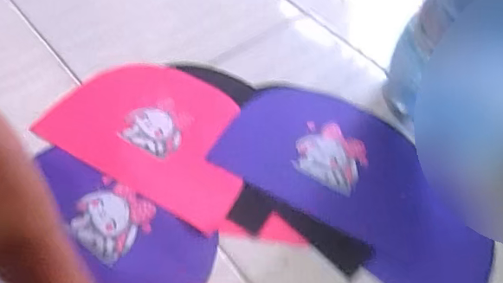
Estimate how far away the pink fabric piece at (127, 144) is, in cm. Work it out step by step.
Edges: (56, 102), (233, 204)
Real size ≈ 28.5 cm
Size in the image = √((233 − 56)² + (204 − 102)²) = 204 px
Focal length ≈ 490 px
Distance = focal length × real size / size in the image = 490 × 28.5 / 204 = 68.5 cm
